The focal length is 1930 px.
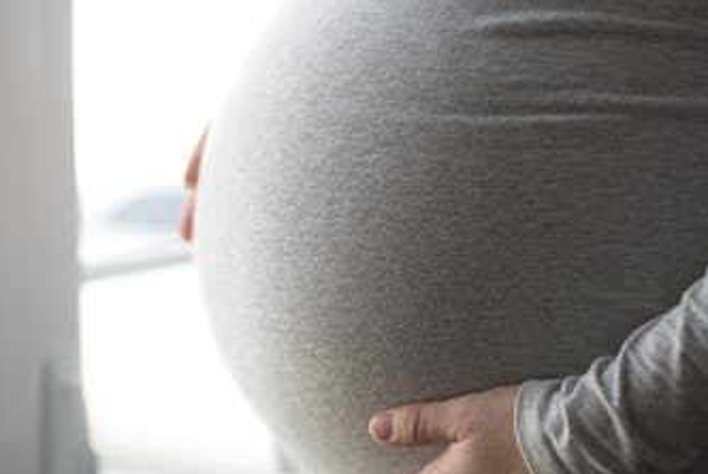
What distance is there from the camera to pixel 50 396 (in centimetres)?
152

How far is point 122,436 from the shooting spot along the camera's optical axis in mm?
1644

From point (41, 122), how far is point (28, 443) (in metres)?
0.25

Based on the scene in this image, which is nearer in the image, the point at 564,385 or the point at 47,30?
the point at 564,385

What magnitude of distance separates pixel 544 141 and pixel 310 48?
0.16 metres

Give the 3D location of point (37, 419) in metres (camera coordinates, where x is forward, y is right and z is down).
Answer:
(1.52, -0.25, 0.14)

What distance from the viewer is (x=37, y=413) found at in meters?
1.52

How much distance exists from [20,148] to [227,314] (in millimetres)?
429

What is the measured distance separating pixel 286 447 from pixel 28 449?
18.3 inches

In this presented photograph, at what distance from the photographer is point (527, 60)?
3.14 feet

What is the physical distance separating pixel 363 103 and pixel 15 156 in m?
0.53

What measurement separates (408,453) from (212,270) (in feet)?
0.58

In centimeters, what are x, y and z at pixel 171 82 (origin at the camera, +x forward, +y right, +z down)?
(162, -15, -13)

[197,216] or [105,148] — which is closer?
[197,216]

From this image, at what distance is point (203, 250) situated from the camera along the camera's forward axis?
3.69 ft

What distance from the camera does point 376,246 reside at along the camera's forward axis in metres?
0.99

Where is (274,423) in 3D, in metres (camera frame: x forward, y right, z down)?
(1.09, -0.04, 0.10)

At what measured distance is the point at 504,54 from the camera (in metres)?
0.96

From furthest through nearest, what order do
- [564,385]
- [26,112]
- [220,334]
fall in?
[26,112] → [220,334] → [564,385]

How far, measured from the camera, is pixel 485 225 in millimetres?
961

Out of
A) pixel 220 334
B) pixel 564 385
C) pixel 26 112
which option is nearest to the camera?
pixel 564 385

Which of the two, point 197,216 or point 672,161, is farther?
point 197,216

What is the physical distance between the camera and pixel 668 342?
35.2 inches
